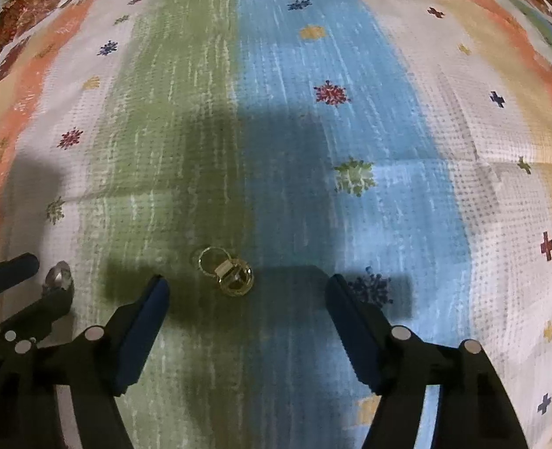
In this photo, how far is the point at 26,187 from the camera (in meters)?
0.146

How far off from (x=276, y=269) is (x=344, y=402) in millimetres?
73

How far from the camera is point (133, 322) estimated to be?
2.97 inches

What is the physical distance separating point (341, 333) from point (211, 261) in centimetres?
6.8

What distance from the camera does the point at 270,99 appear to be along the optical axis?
150mm

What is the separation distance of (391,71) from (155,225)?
18.0 cm

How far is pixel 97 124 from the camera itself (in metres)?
0.156

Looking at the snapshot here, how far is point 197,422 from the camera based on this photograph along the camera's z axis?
0.338ft

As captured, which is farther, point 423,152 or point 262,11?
point 262,11

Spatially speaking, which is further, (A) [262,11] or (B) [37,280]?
(A) [262,11]

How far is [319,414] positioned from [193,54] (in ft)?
0.793

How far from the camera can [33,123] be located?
0.166 m

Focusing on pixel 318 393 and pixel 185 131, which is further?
pixel 185 131

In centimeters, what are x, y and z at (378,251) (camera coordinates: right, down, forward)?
(4.9, 1.3, 12.2)

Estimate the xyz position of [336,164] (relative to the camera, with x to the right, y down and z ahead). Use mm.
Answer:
(32, -31, 136)

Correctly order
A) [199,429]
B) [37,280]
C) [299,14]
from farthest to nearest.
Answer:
[299,14]
[37,280]
[199,429]

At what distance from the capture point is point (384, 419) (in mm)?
47

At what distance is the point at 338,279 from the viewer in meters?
0.109

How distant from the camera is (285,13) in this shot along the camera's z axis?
177mm

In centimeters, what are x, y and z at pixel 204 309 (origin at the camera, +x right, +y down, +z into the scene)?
(-3.3, 4.1, 12.0)

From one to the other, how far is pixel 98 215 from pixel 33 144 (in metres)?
0.127

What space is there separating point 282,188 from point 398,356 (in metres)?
0.094

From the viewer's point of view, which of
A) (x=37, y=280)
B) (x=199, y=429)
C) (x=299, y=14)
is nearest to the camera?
(x=199, y=429)
